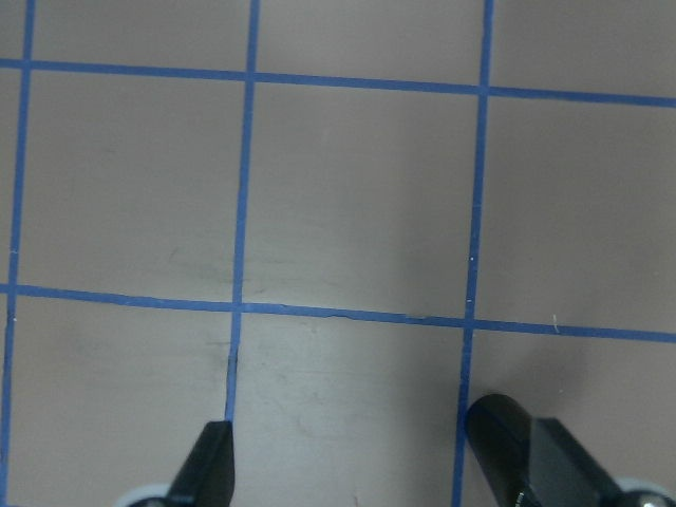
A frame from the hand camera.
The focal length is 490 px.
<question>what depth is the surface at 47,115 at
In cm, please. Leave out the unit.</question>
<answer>51.4</answer>
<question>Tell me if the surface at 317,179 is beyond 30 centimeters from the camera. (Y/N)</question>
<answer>Y</answer>
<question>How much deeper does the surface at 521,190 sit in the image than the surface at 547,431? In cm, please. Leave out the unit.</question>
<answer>36.5</answer>
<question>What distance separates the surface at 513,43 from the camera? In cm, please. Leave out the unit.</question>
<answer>49.8</answer>
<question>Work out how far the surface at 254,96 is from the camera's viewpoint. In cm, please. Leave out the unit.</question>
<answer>50.7</answer>
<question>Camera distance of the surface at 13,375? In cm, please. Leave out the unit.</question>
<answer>51.8</answer>
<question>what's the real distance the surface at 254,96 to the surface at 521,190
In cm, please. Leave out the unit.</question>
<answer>29.2</answer>
